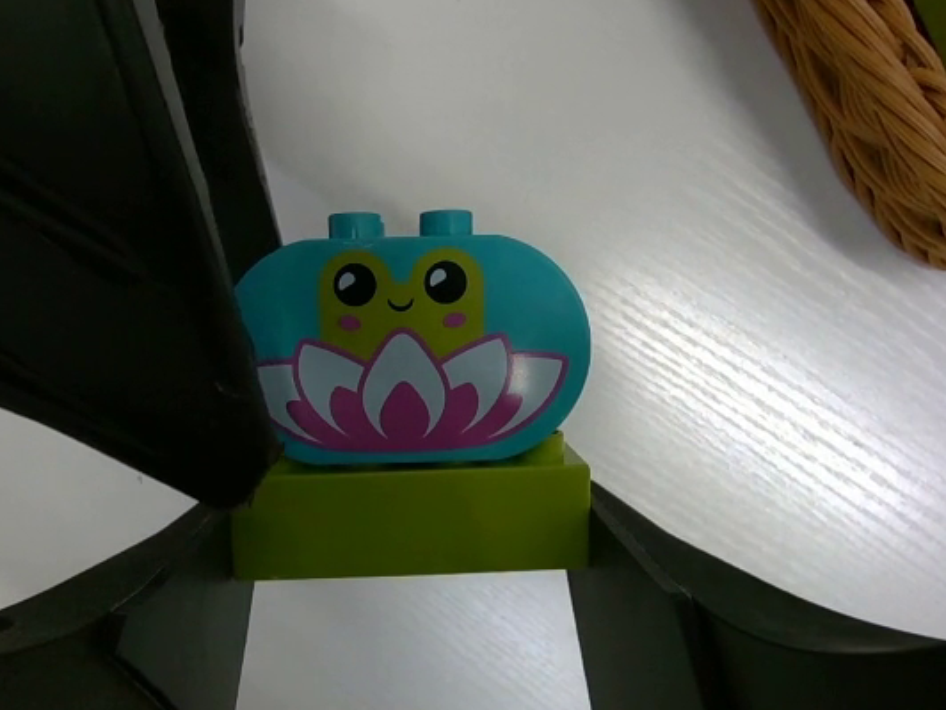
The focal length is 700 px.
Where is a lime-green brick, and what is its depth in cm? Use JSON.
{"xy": [509, 516], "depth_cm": 12.2}
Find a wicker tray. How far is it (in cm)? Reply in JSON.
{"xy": [900, 127], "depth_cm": 16.1}
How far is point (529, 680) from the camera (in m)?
0.253
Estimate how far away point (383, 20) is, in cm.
23.9
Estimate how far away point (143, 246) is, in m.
0.086
